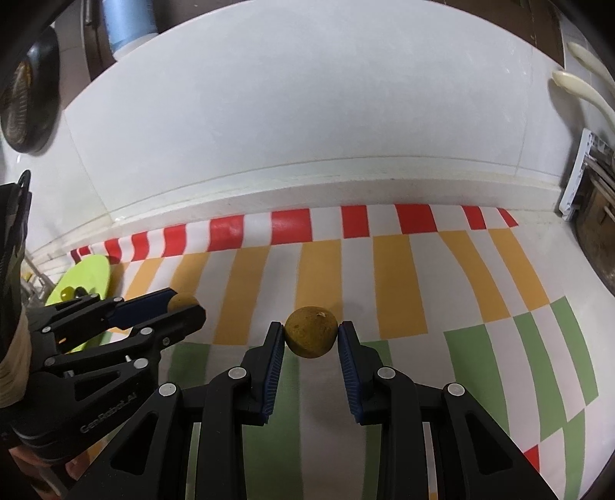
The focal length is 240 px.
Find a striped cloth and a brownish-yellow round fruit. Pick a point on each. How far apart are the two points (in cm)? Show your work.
Striped cloth: at (451, 292), depth: about 17.2 cm
Brownish-yellow round fruit: at (310, 327), depth: about 10.9 cm
Gap across the image: about 11.7 cm
Depth gap = 17.2 - 10.9 = 6.3 cm
Total distance = sqrt(gap across the image^2 + depth gap^2) = sqrt(11.7^2 + 6.3^2) = 13.3 cm
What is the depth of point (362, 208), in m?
0.239
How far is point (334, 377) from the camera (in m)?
0.142
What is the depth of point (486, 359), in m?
0.128
